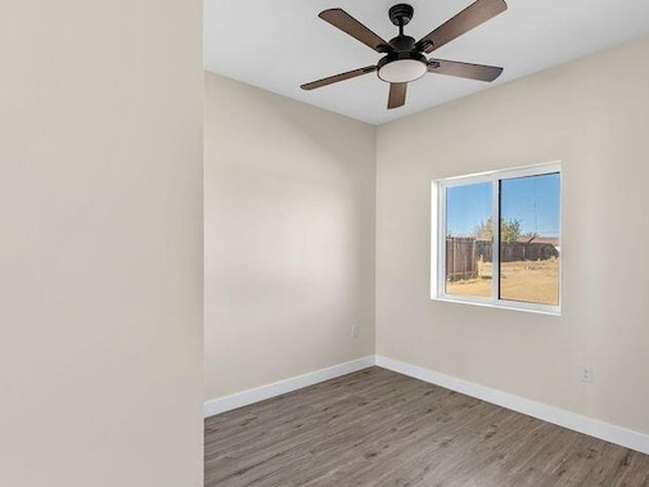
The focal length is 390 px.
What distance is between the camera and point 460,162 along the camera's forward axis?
11.4 ft

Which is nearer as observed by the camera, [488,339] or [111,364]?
[111,364]

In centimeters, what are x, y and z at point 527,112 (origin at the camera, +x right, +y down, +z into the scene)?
(162, -104, 299)

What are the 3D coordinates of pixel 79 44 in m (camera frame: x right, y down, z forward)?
(-0.43, -0.35, 0.72)

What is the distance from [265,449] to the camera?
101 inches

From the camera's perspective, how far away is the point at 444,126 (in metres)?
3.62

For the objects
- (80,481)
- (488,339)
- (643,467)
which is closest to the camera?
(80,481)

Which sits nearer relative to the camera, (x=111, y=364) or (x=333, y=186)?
(x=111, y=364)

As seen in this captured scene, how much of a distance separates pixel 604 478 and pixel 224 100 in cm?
363

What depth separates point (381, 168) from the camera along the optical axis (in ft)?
13.9

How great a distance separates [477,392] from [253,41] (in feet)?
10.7

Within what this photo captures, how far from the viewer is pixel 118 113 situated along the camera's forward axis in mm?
762

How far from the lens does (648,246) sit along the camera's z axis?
7.70 feet

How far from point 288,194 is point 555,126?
2.26m

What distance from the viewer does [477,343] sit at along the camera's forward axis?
3321 millimetres

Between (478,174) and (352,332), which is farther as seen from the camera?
(352,332)

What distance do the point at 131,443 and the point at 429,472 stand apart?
2.01 meters

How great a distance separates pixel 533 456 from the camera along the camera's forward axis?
2.34 meters

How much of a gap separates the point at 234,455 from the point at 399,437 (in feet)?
3.59

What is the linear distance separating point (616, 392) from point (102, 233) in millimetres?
3100

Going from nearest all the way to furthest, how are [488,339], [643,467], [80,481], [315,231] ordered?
1. [80,481]
2. [643,467]
3. [488,339]
4. [315,231]

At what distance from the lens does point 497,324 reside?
10.5 ft

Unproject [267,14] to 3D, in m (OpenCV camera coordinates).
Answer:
(-0.33, -1.37, 2.37)
